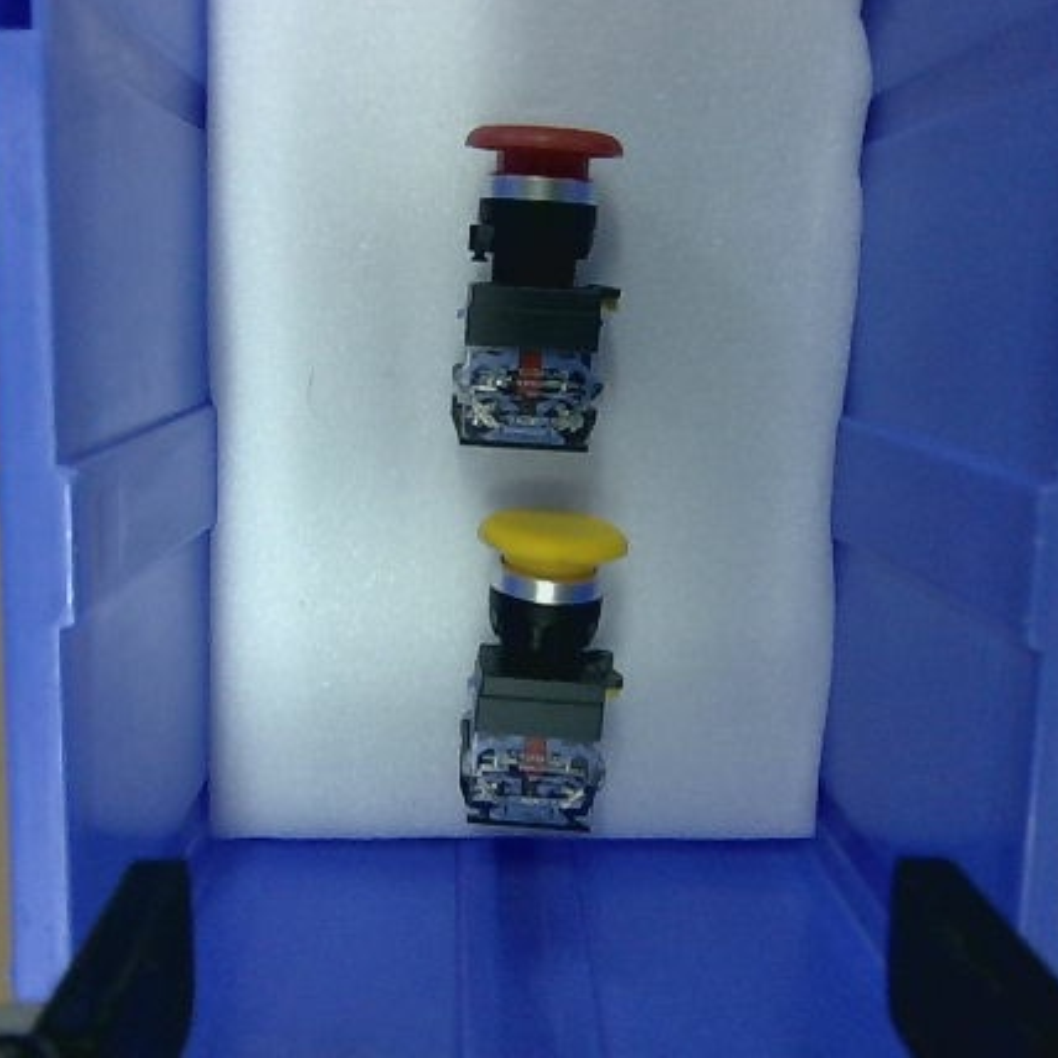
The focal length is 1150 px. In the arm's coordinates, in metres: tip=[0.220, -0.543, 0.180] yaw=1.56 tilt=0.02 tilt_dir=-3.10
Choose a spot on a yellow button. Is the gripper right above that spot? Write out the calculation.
Yellow button: pixel (542, 663)
Spot straight below the gripper: (515, 648)
Error right in the picture: about 0.007 m
Error up in the picture: about -0.004 m
Picture right, in the arm's axes = (cos(yaw), sin(yaw)) = (cos(1.56), sin(1.56)) = (0.011, 1.000)
Picture up, in the arm's axes = (-sin(yaw), cos(yaw)) = (-1.000, 0.011)
Move = error right * picture right + error up * picture up = 0.007 * (0.011, 1.000) + (-0.004) * (-1.000, 0.011) = (0.004, 0.007) m
Goal = tip + move = (0.220, -0.543) + (0.004, 0.007) = (0.224, -0.536) m
Length of the move = sqrt(0.004^2 + 0.007^2) = 0.008 m
Lined up (within 0.02 m)? 0.008 < 0.02, so yes
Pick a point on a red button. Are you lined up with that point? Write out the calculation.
Red button: pixel (530, 280)
Spot straight below the gripper: (515, 648)
Error right in the picture: about 0.005 m
Error up in the picture: about 0.091 m
Picture right, in the arm's axes = (cos(yaw), sin(yaw)) = (cos(1.56), sin(1.56)) = (0.011, 1.000)
Picture up, in the arm's axes = (-sin(yaw), cos(yaw)) = (-1.000, 0.011)
Move = error right * picture right + error up * picture up = 0.005 * (0.011, 1.000) + 0.091 * (-1.000, 0.011) = (-0.091, 0.006) m
Goal = tip + move = (0.220, -0.543) + (-0.091, 0.006) = (0.129, -0.537) m
Length of the move = sqrt((-0.091)^2 + 0.006^2) = 0.091 m
Lined up (within 0.02 m)? 0.091 >= 0.02, so no
